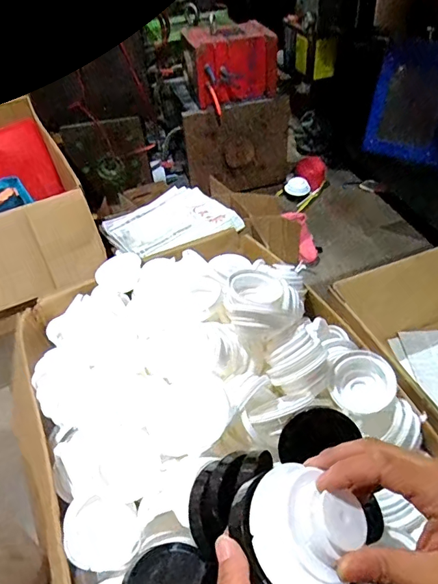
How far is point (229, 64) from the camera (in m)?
1.28
